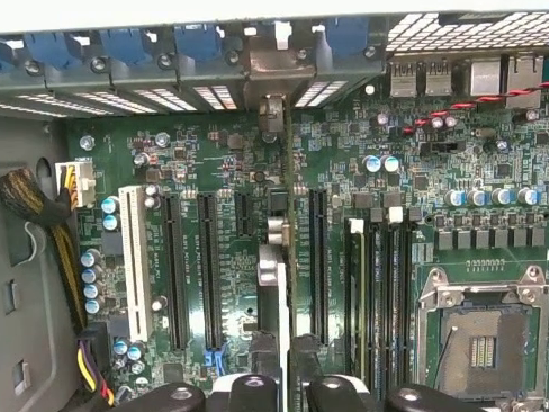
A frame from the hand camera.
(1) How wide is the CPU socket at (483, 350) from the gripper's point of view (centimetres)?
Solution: 4.8 centimetres.
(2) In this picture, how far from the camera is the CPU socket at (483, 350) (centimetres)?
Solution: 25.8 centimetres.
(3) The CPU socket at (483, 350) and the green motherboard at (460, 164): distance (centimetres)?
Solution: 11.0 centimetres.
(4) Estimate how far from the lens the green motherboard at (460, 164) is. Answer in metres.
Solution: 0.244 metres.
